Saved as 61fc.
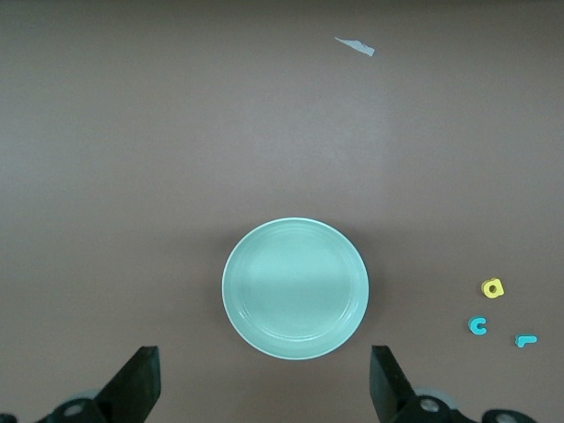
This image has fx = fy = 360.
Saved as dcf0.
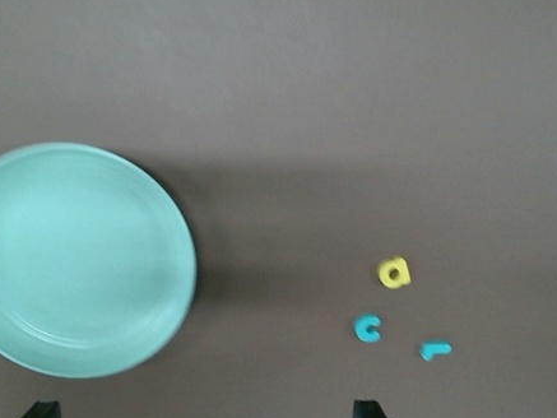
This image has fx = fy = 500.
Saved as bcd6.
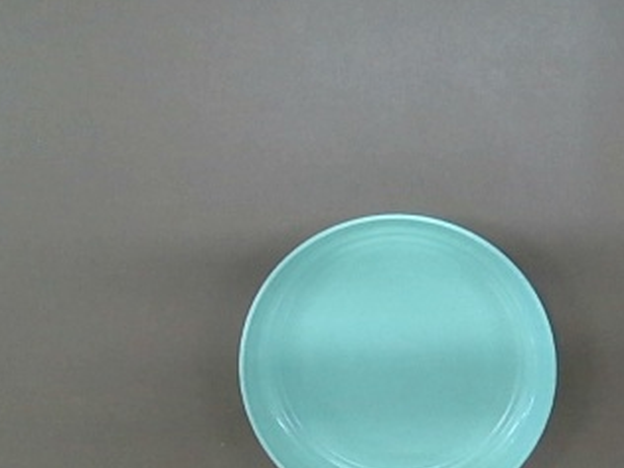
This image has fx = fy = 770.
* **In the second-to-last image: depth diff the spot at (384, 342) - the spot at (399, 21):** 6.2cm.
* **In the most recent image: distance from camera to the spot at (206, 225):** 50.7cm.
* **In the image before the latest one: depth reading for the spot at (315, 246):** 43.1cm.
